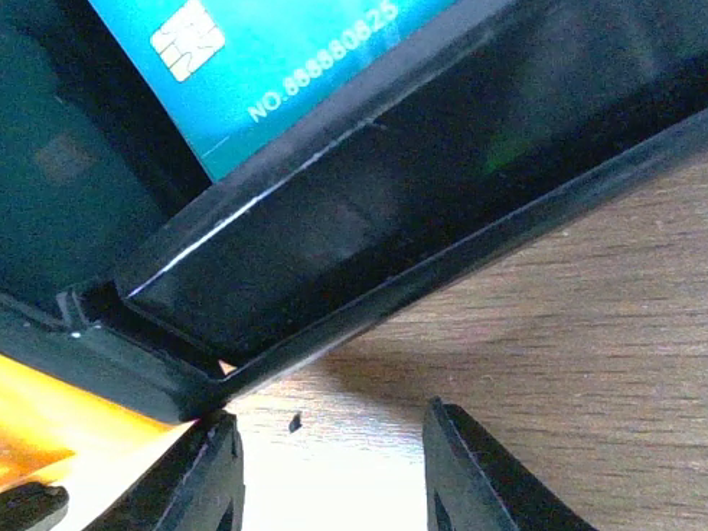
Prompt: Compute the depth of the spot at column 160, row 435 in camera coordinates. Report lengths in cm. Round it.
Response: Close to 9 centimeters.

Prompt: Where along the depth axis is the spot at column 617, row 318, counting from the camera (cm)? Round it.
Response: Looks like 9 centimeters.

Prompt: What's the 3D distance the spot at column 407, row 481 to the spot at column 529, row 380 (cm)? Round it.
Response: Just about 3 centimeters.

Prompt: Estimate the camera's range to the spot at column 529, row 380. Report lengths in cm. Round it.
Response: 9 centimeters, roughly.

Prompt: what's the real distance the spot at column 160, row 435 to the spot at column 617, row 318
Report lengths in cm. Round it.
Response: Somewhere around 7 centimeters.

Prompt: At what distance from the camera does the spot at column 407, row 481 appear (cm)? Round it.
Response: Somewhere near 10 centimeters.

